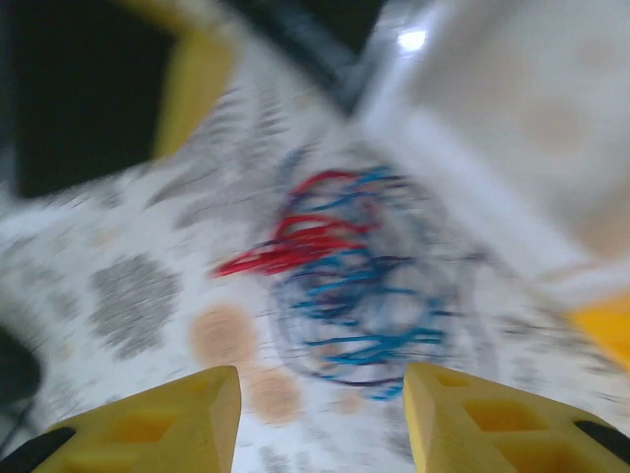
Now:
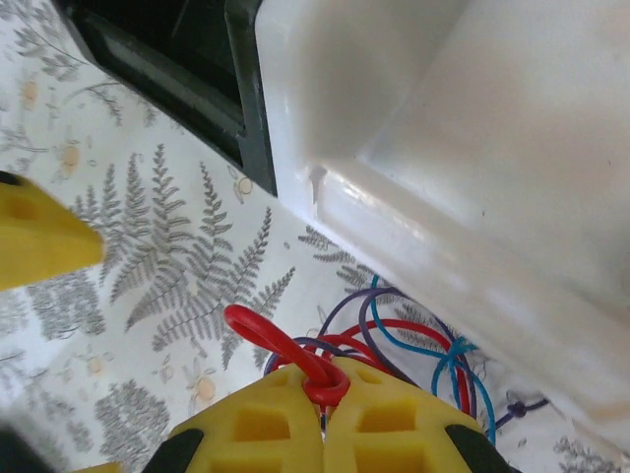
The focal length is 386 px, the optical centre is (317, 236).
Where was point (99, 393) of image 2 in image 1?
[100, 264]
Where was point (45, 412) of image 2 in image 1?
[23, 280]
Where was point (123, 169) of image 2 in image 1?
hidden
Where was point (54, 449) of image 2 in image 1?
[28, 318]
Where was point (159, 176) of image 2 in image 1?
hidden
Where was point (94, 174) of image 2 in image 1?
hidden
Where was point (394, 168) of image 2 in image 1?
[425, 114]
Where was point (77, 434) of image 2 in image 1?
[62, 301]
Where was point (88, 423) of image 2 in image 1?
[79, 291]
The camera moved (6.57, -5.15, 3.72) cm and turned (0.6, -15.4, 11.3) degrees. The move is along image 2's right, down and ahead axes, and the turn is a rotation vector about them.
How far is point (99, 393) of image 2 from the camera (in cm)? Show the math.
In image 1: (100, 264)
Lens distortion: small
Corrected for the turn = (100, 264) rotated by (-0.6, 15.4, -11.3) degrees = (229, 293)
Shift in x = 229 − 99 = 130 px
Pixels from centre = 229 − 317 = -88 px
Depth = (focal length × move right − pixels from centre × move ahead) / shift = (386 × 6.57 − (-88) × 3.72) / 130 = (2536.02 − (-327.36)) / 130 = 2863.38 / 130 = 22.0 cm
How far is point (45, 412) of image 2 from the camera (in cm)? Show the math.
In image 1: (23, 280)
Lens distortion: small
Corrected for the turn = (23, 280) rotated by (-0.6, 15.4, -11.3) degrees = (173, 317)
Shift in x = 173 − 45 = 128 px
Pixels from centre = 173 − 317 = -144 px
Depth = (focal length × move right − pixels from centre × move ahead) / shift = (386 × 6.57 − (-144) × 3.72) / 128 = (2536.02 − (-535.68)) / 128 = 3071.7 / 128 = 24.0 cm
